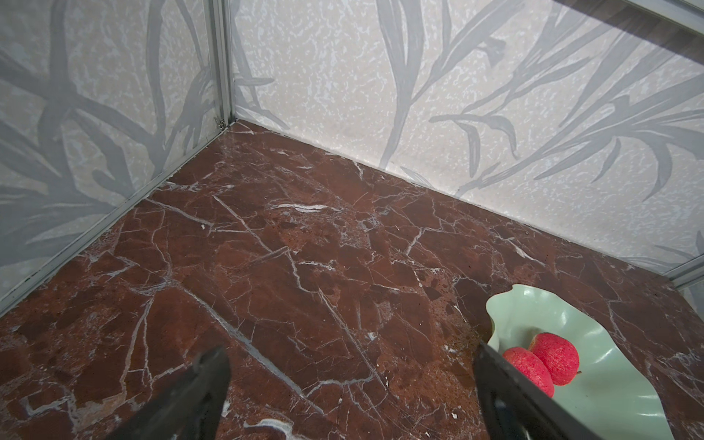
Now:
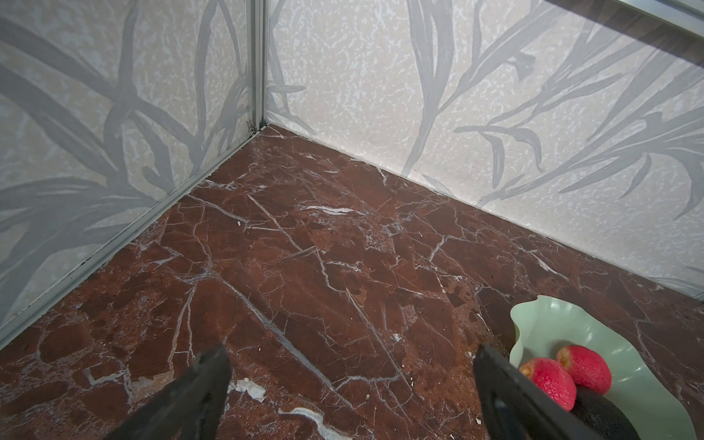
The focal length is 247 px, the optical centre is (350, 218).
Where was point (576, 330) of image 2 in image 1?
[551, 317]
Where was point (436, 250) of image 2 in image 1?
[414, 243]
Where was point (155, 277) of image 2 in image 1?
[107, 290]
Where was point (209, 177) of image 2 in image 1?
[170, 179]
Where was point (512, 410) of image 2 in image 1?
on the gripper
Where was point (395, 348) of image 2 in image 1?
[369, 348]
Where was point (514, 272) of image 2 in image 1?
[491, 261]
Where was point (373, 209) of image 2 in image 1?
[348, 204]
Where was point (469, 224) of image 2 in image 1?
[447, 215]
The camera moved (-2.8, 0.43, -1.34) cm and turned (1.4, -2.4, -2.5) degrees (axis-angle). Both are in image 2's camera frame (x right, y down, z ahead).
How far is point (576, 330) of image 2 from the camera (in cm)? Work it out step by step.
In image 1: (551, 317)
Lens distortion: small, but non-square pixels can throw off triangulation
Depth ~ 36.7 cm
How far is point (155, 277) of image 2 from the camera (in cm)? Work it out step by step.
In image 1: (107, 290)
Lens distortion: small
Without the rotation = (107, 290) rotated by (-1.4, 2.4, 2.5) degrees = (122, 283)
Parallax in x = 122 - 155 = -33 px
Pixels from centre = 122 - 350 = -228 px
Depth = (focal length * move right - pixels from centre * move ahead) / parallax = (247 * (-2.8) - (-228) * (-1.34)) / (-33) = (-691.6 - 305.52) / (-33) = -997.12 / (-33) = 30.2 cm
